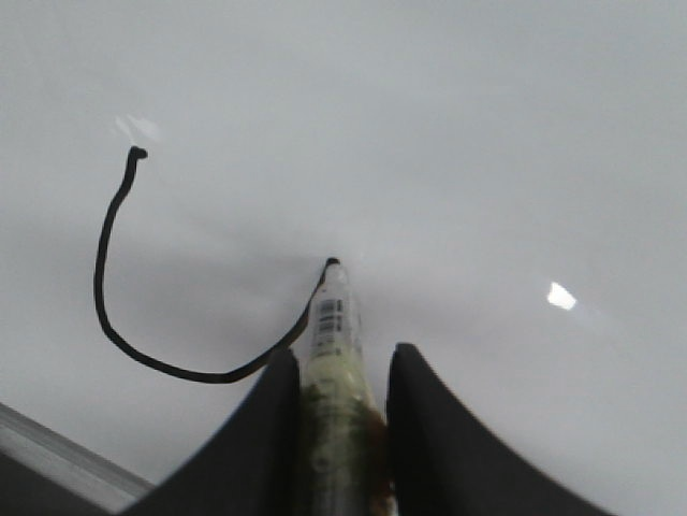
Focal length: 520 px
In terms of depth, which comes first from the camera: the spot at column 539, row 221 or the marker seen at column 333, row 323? It's the marker seen at column 333, row 323.
